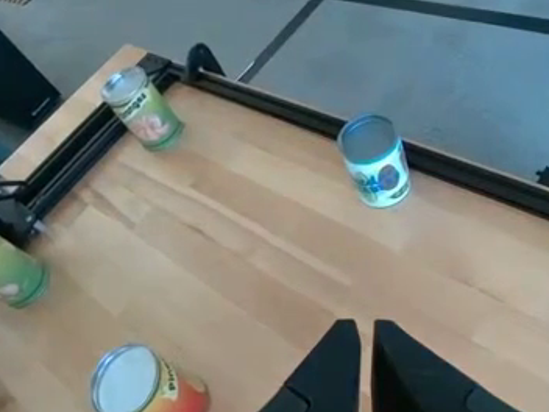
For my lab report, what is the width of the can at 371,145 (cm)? It's about 5.9 centimetres across.
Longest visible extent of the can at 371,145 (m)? Approximately 0.101 metres.
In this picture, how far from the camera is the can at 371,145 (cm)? 51.7 centimetres from the camera.
